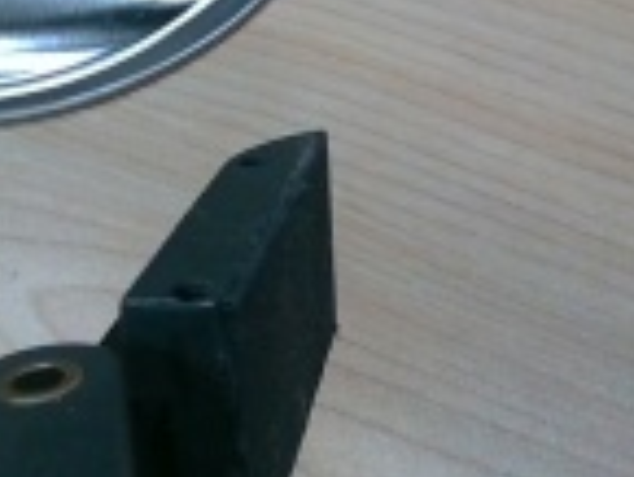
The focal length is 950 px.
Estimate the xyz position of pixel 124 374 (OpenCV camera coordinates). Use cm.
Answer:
(-1.3, 1.0, 7.4)

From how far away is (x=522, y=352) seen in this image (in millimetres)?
173

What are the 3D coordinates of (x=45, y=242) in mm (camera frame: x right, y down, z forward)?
(-52, 0, 202)

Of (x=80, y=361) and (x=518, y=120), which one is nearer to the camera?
(x=80, y=361)

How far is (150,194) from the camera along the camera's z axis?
204 millimetres

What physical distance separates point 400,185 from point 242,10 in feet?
0.20

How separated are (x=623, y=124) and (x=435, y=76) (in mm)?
43

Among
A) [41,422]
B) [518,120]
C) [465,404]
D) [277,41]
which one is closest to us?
[41,422]

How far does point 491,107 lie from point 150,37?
0.261ft

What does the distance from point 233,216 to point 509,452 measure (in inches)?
3.79

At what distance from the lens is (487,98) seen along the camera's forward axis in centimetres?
20.3

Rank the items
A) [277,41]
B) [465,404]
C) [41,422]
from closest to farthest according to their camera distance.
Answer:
[41,422], [465,404], [277,41]

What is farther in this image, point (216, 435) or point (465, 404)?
point (465, 404)

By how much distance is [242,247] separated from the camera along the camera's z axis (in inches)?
3.15

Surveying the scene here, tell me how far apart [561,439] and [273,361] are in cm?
9.5

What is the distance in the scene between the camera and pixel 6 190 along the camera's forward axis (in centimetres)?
21.1

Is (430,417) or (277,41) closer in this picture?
(430,417)

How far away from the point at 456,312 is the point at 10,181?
9.8cm

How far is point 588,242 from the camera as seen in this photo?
7.12 inches

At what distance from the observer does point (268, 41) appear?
0.725 ft

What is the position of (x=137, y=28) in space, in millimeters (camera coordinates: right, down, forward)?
(-40, -48, 224)

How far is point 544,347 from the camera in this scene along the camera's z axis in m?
0.17

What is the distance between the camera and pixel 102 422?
0.07m
